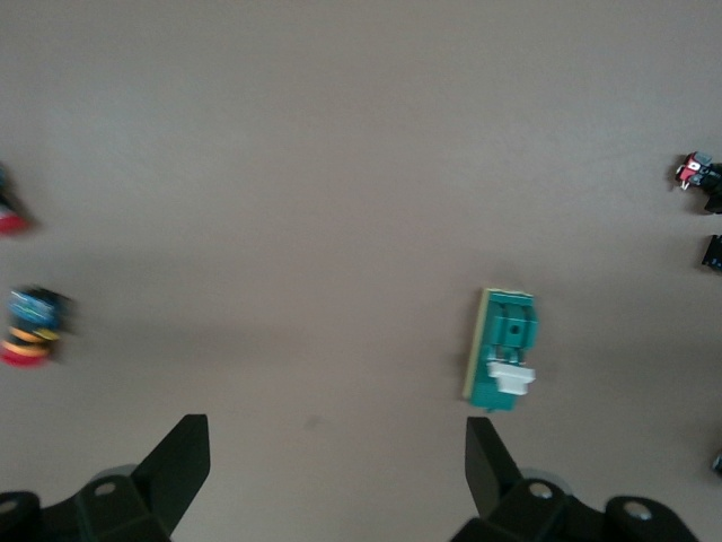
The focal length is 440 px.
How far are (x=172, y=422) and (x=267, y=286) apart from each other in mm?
187

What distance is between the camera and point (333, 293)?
454 millimetres

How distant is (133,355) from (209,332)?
8.5 cm

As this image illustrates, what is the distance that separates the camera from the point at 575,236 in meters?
0.45

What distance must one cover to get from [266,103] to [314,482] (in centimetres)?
40.5

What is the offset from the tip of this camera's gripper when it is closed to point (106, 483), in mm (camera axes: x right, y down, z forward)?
(-52, -12, -60)

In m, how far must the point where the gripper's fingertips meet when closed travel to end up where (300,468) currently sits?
0.36

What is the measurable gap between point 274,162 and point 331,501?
0.38 metres

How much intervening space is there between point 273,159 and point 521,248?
0.27 metres

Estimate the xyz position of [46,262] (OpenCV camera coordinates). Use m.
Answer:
(-0.325, -0.014, 0.444)

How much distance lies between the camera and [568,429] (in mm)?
481

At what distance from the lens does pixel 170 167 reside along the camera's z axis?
0.43m

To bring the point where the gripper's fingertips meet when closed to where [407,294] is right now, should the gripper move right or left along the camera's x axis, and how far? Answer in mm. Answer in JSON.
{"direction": "right", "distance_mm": 55}

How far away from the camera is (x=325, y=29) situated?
412 mm

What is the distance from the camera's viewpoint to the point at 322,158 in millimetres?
432

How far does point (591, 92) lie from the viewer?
0.42 meters

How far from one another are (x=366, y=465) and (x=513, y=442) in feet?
0.55

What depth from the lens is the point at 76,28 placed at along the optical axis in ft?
1.34

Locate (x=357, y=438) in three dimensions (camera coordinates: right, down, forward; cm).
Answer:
(-0.8, 17.9, 47.9)

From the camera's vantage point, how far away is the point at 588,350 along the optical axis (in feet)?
1.53

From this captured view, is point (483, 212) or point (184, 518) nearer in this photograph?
point (483, 212)

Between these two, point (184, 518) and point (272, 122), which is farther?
point (184, 518)

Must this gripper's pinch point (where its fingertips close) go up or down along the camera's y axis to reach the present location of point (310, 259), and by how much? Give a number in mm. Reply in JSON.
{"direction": "up", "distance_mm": 79}

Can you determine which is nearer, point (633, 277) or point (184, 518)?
point (633, 277)

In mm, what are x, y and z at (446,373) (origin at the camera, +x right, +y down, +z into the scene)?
(88, 104, 469)
